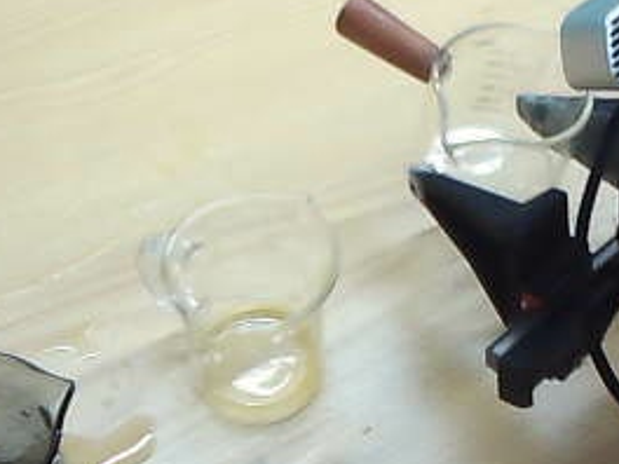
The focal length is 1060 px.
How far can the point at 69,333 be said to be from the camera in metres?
0.420

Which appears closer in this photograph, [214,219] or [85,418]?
[85,418]

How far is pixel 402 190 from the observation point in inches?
18.34

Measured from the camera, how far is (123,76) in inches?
20.33

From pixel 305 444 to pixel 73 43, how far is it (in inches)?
9.89

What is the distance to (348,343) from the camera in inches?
16.37

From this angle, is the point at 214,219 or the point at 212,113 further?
the point at 212,113

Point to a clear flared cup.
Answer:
(247,303)

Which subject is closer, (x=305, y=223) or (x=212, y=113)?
(x=305, y=223)

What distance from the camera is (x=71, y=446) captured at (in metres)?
0.389

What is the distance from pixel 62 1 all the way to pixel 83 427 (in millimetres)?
254

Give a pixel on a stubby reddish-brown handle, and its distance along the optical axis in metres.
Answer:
[390, 36], 0.403 metres

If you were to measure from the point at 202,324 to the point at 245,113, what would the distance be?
4.76 inches

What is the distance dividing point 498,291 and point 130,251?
0.525 ft

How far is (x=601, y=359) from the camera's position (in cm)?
38.4

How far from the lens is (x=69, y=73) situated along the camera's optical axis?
1.700ft

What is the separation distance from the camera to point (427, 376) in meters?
0.406

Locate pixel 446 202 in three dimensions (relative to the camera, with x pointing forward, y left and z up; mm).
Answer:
(378, -49, 10)

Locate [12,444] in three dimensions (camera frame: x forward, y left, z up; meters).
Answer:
(0.375, 0.099, -0.070)
